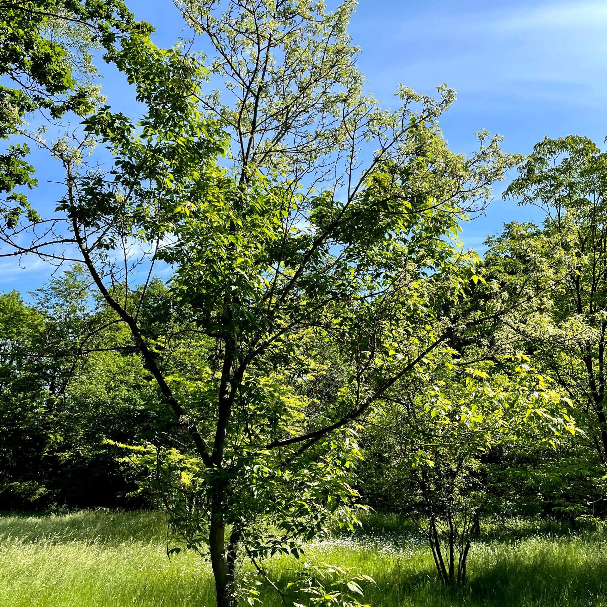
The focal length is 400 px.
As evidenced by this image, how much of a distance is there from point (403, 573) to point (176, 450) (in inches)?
258

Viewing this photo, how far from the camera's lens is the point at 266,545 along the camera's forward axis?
3.29m

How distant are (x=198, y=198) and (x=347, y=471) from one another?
2.98m

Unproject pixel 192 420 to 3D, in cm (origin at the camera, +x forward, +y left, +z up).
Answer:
(341, 95, -101)

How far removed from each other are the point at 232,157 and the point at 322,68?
49.3 inches

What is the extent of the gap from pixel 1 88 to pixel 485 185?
345 inches

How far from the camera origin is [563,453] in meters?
8.22

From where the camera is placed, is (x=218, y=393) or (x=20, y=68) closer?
(x=218, y=393)

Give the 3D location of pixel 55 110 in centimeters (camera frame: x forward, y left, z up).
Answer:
(780, 486, 379)

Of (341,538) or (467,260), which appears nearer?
(467,260)

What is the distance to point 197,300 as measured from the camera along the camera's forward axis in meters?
3.00

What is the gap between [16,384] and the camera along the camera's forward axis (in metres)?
20.8

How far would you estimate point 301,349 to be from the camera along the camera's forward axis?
4.38 m

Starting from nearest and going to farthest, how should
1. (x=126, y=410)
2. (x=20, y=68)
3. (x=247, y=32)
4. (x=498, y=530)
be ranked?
(x=247, y=32)
(x=20, y=68)
(x=498, y=530)
(x=126, y=410)

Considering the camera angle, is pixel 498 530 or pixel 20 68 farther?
pixel 498 530

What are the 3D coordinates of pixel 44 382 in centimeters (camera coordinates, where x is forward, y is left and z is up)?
(2188, 1424, -434)

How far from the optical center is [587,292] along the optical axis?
8469mm

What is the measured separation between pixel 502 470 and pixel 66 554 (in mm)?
9570

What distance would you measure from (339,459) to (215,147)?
3096 mm

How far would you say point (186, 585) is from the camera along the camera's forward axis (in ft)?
23.1

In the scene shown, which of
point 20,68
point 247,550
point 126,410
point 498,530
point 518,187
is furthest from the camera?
point 126,410

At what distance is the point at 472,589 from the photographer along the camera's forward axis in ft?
25.0

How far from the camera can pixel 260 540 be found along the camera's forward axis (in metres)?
4.64
